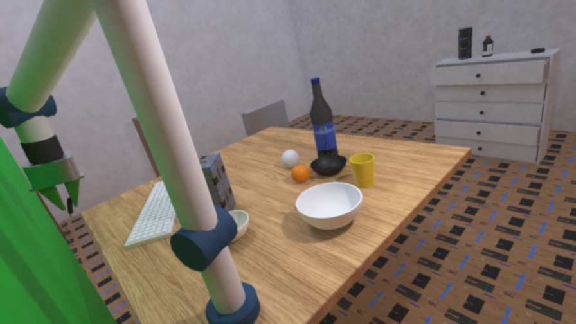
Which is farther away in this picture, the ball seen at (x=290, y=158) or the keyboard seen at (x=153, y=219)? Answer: The ball.
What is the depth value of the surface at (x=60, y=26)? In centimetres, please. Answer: Around 37.2 cm.
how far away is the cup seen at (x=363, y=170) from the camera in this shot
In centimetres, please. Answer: Around 81.5 cm.
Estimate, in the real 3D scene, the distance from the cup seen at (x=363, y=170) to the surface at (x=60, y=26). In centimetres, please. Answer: Around 69.6 cm.
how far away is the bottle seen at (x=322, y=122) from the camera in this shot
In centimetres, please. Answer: Around 99.0 cm.
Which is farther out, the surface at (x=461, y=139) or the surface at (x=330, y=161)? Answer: The surface at (x=461, y=139).
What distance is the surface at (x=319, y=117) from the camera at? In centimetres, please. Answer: Around 98.6 cm.
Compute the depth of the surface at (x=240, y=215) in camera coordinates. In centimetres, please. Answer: Around 79.8 cm.
